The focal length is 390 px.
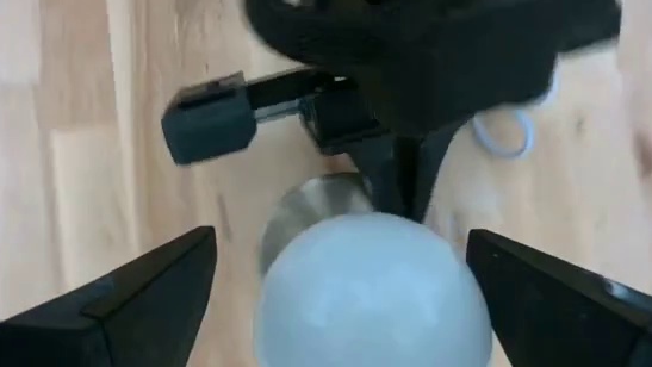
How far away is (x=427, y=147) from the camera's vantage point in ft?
0.571

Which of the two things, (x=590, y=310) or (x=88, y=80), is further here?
(x=88, y=80)

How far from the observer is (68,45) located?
0.774 ft

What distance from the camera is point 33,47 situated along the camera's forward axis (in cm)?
23.6

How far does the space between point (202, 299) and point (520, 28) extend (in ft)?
0.329

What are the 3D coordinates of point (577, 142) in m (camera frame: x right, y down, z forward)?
(0.149, -0.025, 0.233)

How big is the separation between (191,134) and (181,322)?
0.073 metres

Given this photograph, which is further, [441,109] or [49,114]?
[49,114]

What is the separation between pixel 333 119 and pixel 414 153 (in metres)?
0.044

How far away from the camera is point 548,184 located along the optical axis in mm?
232

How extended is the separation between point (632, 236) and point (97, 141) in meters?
0.324

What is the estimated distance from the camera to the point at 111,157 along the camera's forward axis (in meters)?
0.232

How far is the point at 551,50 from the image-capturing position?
0.318 ft

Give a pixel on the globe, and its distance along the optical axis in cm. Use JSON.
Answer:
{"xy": [371, 297], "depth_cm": 9.0}

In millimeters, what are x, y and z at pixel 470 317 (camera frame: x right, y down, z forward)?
(34, 31, 92)

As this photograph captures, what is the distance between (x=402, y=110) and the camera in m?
0.101

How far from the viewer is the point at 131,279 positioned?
70 mm

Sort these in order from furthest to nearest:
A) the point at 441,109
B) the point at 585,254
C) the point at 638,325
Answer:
the point at 585,254
the point at 441,109
the point at 638,325
